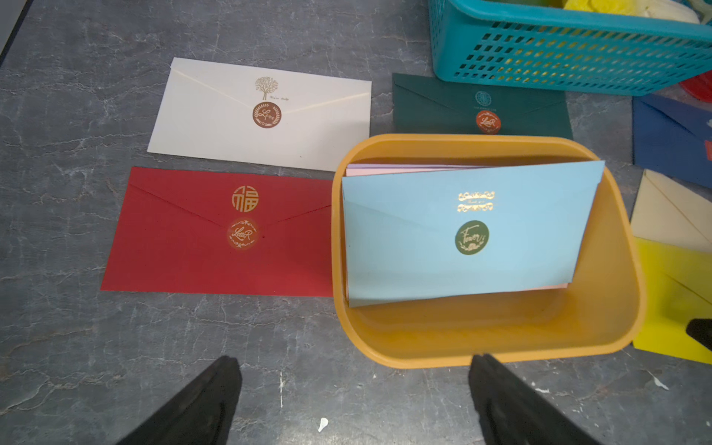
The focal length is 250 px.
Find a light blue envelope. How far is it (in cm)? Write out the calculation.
Position in the image: (480, 230)
Edge pixels: (472, 169), (480, 293)
Apparent size = √((480 - 472)² + (293 - 169)²) = 124 px
Actual size ≈ 11.0 cm
Depth = focal length × actual size / apparent size = 250 × 11.0 / 124 = 22.2 cm
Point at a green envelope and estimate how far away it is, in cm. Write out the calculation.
Position in the image: (441, 107)
Edge pixels: (394, 102), (567, 109)
Apparent size = √((567 - 394)² + (109 - 102)²) = 173 px
Actual size ≈ 21.6 cm
Depth = focal length × actual size / apparent size = 250 × 21.6 / 173 = 31.2 cm
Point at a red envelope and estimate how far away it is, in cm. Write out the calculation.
Position in the image: (213, 232)
Edge pixels: (216, 293), (220, 173)
Apparent size = √((220 - 216)² + (293 - 173)²) = 120 px
Actual size ≈ 10.9 cm
Depth = focal length × actual size / apparent size = 250 × 10.9 / 120 = 22.7 cm
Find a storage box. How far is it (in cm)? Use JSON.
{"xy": [584, 319], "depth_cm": 21.9}
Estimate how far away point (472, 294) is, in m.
0.246
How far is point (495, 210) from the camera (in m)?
0.209
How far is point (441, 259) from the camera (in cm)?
21.9
